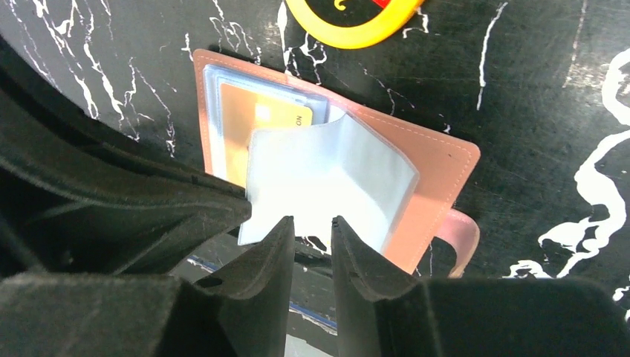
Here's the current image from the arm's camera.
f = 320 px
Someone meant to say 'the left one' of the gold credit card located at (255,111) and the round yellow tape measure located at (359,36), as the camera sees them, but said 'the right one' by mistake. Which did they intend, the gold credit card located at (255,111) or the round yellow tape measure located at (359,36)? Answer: the gold credit card
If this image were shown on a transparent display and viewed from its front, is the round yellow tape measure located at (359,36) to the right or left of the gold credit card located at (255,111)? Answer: right
